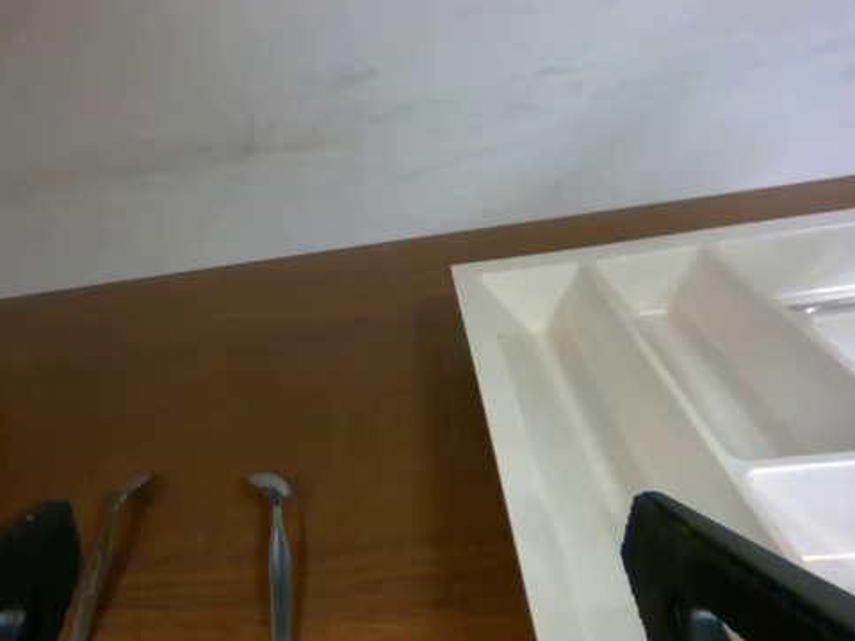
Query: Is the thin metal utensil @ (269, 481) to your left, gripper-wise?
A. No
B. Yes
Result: B
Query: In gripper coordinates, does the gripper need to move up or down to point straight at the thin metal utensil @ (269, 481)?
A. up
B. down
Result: B
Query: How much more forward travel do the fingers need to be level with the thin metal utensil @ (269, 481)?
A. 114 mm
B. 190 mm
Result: B
